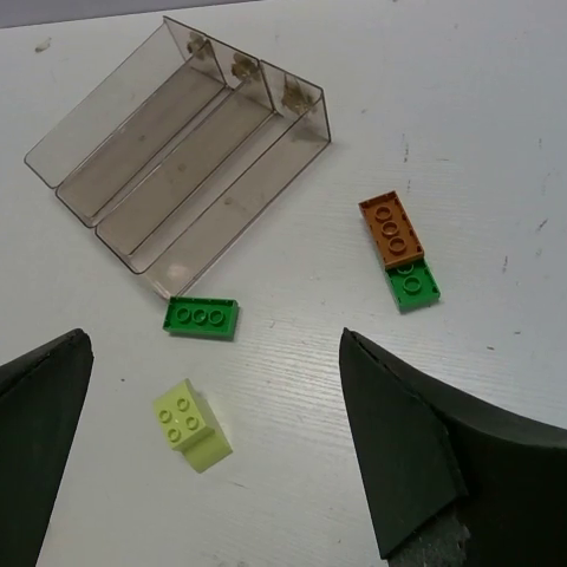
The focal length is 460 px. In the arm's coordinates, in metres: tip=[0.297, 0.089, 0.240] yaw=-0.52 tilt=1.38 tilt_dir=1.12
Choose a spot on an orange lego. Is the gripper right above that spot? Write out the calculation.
Orange lego: pixel (392, 230)
Spot straight below the gripper: (323, 450)
Gap right in the image ≈ 0.073 m
Gap up in the image ≈ 0.164 m
Image right, in the arm's axes = (cos(yaw), sin(yaw)) = (cos(-0.52), sin(-0.52)) = (0.868, -0.497)
Image up, in the arm's axes = (-sin(yaw), cos(yaw)) = (0.497, 0.868)
Move = gap right × image right + gap up × image up = 0.073 × (0.868, -0.497) + 0.164 × (0.497, 0.868) = (0.145, 0.106) m
Goal = tip + move = (0.297, 0.089) + (0.145, 0.106) = (0.442, 0.195) m
Length of the move = √(0.145² + 0.106²) = 0.180 m
Lined up (within 0.02 m)? 0.180 ≥ 0.02, so no
